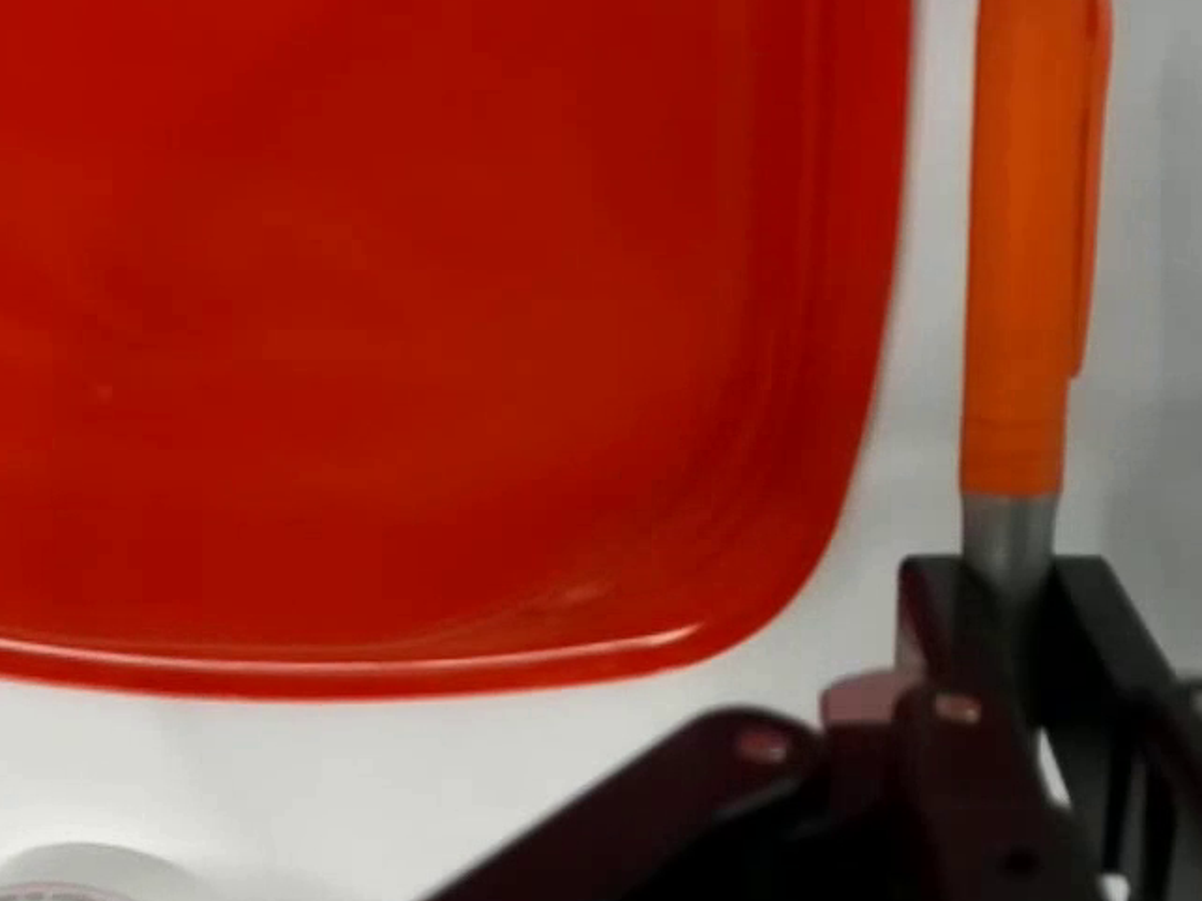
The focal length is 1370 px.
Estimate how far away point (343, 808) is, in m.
0.32
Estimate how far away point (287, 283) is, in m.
0.24
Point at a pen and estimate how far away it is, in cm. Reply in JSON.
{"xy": [1021, 193], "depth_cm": 14.8}
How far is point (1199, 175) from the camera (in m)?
0.24
